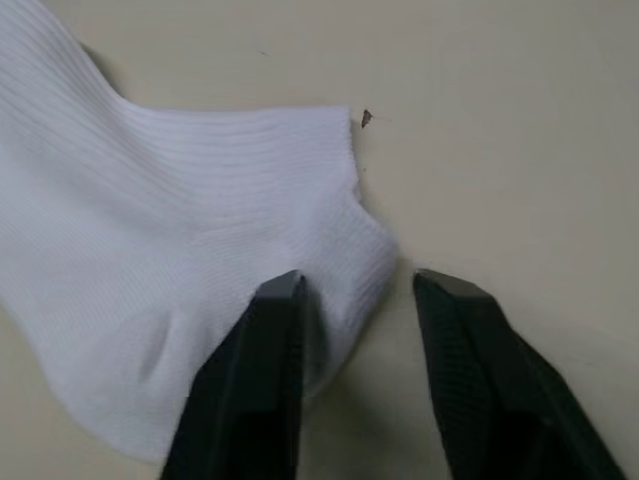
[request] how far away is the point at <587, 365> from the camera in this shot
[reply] 3.6 inches
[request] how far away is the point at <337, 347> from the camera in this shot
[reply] 3.7 inches
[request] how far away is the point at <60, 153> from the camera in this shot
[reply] 4.7 inches
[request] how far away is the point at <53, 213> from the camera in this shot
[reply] 4.5 inches
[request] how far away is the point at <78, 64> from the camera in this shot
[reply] 5.3 inches
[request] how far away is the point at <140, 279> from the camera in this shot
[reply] 4.0 inches
